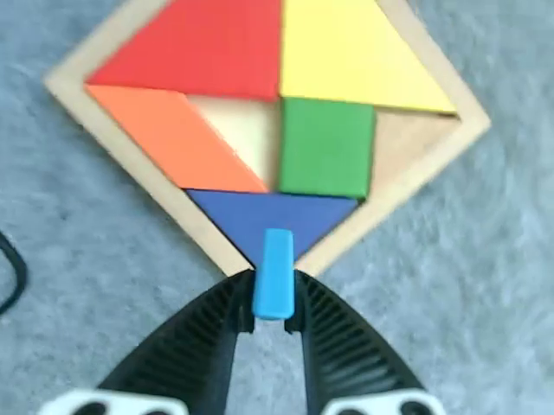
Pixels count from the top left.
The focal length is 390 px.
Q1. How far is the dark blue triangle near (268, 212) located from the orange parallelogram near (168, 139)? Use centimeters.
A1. 4.6 cm.

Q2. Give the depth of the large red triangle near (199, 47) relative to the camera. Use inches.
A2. 5.5 in.

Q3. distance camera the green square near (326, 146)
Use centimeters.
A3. 14.9 cm.

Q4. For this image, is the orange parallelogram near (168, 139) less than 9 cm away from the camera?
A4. No.

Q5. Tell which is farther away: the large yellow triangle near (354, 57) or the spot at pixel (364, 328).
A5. The large yellow triangle near (354, 57).

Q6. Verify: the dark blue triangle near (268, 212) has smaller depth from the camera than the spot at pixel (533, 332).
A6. Yes.

